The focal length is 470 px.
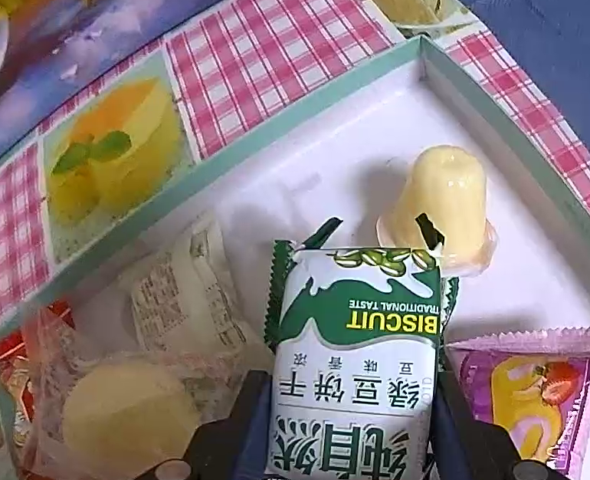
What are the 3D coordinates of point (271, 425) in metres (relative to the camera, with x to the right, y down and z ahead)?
(-0.006, 0.044, 0.106)

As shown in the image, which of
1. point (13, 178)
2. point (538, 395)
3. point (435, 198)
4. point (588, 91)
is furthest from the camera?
point (13, 178)

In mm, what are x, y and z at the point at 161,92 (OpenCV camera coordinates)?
(-87, -94, 283)

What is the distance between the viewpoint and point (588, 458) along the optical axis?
143 mm

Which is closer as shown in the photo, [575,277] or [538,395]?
[538,395]

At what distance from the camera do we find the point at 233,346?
0.185m

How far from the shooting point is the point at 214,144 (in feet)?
0.825

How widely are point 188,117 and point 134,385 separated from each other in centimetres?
16.4

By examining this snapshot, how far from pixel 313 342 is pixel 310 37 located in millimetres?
204

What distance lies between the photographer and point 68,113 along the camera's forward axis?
0.313 m

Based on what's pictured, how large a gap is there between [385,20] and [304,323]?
0.201m

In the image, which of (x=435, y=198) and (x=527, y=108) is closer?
(x=435, y=198)

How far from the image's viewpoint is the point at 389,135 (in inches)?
8.56

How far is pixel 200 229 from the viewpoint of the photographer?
0.228m

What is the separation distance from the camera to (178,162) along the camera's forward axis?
25.7cm

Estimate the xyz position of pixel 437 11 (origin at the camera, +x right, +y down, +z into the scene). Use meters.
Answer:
(0.078, -0.130, 0.235)

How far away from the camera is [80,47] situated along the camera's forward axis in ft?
0.953

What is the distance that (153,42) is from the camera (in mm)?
306

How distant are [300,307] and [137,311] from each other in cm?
12.3

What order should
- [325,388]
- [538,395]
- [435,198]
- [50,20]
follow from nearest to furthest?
[325,388] → [538,395] → [435,198] → [50,20]

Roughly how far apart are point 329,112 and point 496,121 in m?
0.078

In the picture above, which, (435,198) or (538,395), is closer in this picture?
(538,395)

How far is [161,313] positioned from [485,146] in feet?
0.538
